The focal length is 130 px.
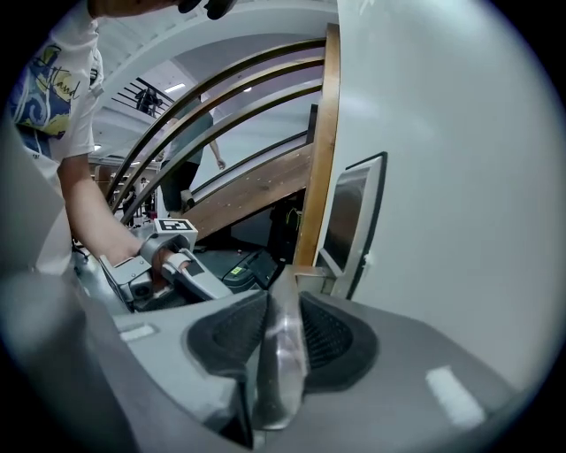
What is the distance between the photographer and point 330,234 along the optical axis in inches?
5.79

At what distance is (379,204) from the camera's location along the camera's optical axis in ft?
0.270

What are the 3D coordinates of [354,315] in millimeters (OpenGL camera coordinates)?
(40, -51, -63)

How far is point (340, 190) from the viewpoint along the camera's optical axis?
0.133 metres

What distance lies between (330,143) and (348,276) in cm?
51.9

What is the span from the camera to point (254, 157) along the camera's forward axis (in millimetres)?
1793

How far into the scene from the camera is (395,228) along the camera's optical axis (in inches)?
2.56

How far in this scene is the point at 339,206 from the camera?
134mm

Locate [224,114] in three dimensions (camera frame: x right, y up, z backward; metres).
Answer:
(-0.996, 1.852, -1.729)

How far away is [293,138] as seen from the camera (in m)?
1.738

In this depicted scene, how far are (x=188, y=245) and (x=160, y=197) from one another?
2.597m

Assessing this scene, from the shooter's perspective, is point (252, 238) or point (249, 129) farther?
point (249, 129)

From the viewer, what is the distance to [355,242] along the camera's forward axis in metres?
0.097

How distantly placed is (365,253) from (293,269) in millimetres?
69

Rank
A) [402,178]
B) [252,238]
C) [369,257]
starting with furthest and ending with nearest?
[252,238]
[369,257]
[402,178]

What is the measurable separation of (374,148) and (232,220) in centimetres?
70.6

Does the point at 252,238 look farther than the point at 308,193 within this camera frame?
Yes
